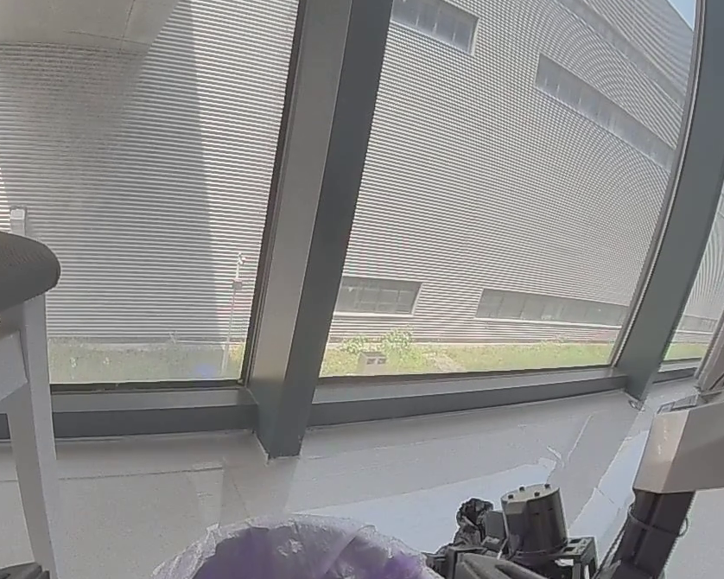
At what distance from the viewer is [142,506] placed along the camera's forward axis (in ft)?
1.818

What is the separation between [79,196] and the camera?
1.967 feet

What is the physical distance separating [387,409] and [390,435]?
62mm

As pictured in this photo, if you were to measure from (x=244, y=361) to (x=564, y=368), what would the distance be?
1114 millimetres

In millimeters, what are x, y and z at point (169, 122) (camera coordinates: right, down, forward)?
(-288, -271, 646)

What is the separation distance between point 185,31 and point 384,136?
403 mm

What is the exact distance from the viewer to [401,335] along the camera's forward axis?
41.00 inches

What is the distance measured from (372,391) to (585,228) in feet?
2.634

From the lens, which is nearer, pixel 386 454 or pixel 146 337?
pixel 146 337

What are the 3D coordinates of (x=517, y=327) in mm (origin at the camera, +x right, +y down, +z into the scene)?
(439, 101, 1270)

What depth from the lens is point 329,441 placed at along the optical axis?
86.3 centimetres

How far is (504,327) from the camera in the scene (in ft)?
4.059

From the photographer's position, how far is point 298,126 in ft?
2.296

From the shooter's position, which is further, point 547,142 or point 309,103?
point 547,142

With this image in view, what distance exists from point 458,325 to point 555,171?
0.468 meters

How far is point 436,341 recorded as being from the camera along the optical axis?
1.111 m

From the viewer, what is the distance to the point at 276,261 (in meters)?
0.745

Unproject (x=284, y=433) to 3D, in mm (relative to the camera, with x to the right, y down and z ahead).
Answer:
(-129, 252, 752)

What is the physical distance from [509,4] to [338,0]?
50.7 centimetres

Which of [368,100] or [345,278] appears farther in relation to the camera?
[345,278]

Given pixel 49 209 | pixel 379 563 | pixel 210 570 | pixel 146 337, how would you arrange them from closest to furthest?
pixel 210 570, pixel 379 563, pixel 49 209, pixel 146 337

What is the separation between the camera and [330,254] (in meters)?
0.687

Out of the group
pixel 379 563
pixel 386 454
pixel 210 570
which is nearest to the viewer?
pixel 210 570
